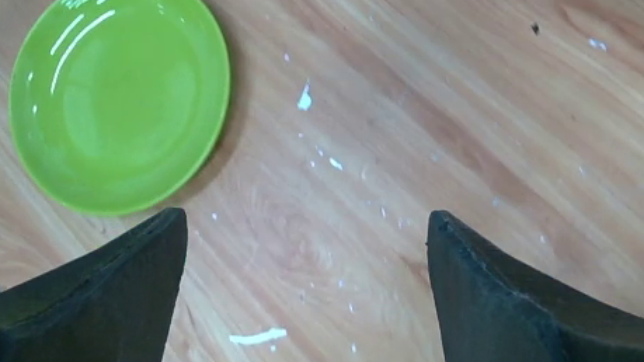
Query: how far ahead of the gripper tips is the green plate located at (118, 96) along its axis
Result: 16.5 cm
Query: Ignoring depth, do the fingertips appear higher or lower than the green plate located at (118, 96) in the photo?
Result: Lower
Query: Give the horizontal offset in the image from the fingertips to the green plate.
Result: Left 12.5 cm
